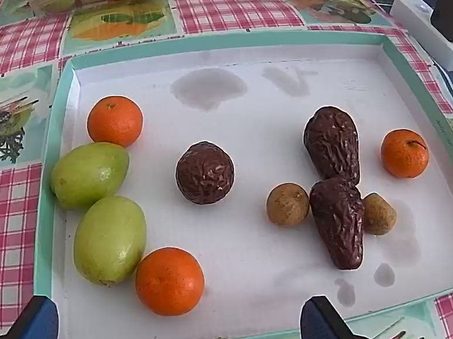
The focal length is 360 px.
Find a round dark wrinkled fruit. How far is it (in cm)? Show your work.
Location: (206, 169)
Endpoints: (183, 195), (226, 153)
Size in pixels = sqrt((226 - 183)**2 + (195 - 153)**2) = 60 px
True size ~ 3.5 cm
Distance = focal length * true size / size in pixels = 360 * 3.5 / 60 = 21.0 cm
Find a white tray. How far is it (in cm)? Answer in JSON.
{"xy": [260, 268], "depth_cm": 20.0}
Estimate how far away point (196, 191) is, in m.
0.20
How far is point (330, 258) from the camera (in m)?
0.20
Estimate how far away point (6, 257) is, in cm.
21.8
